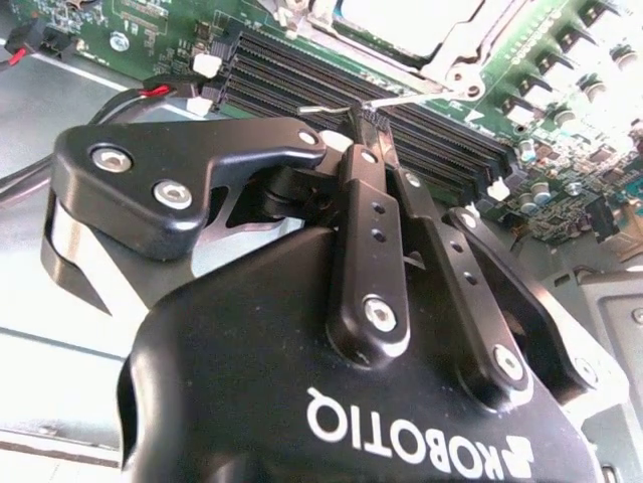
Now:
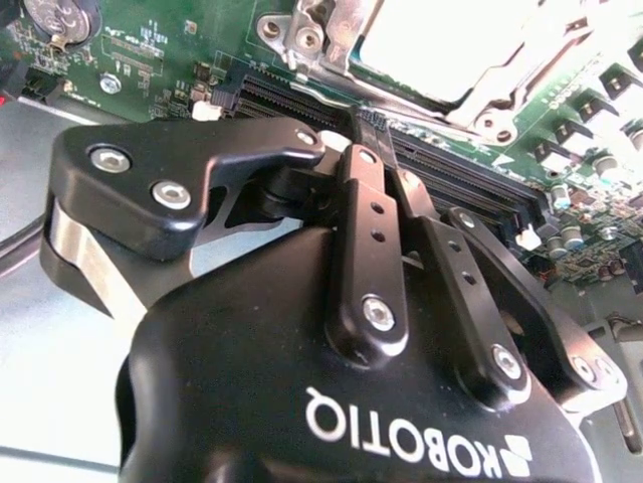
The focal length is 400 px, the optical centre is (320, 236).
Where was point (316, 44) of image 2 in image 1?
[303, 2]
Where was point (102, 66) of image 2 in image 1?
[112, 25]
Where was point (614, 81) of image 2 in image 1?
[567, 36]
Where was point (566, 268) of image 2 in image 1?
[538, 226]
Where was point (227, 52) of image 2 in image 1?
[225, 12]
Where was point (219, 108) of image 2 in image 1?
[218, 60]
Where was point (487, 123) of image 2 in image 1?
[457, 77]
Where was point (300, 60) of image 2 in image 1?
[290, 18]
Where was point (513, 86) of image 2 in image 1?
[479, 42]
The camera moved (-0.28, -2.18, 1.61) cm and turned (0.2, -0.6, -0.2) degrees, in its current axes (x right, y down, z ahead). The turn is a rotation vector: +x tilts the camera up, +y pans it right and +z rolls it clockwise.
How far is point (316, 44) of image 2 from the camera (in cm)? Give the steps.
Same point in image 1: (303, 2)
Lens distortion: small
Without the rotation = (303, 2) rotated by (-0.2, 0.6, 0.2) degrees = (308, 4)
Parallax in y = 4 − 44 = -40 px
Pixels from centre = 4 − 236 = -232 px
Depth = (focal length × move down − pixels from centre × move ahead) / parallax = (400 × (-2.18) − (-232) × 1.61) / (-40) = (-872 − (-373.52)) / (-40) = -498.48 / (-40) = 12.5 cm
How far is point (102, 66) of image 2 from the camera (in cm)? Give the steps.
Same point in image 1: (112, 25)
Lens distortion: small
Without the rotation = (112, 25) rotated by (-0.2, 0.6, 0.2) degrees = (118, 27)
Parallax in y = 27 − 66 = -39 px
Pixels from centre = 27 − 236 = -209 px
Depth = (focal length × move down − pixels from centre × move ahead) / parallax = (400 × (-2.18) − (-209) × 1.61) / (-39) = (-872 − (-336.49)) / (-39) = -535.51 / (-39) = 13.7 cm
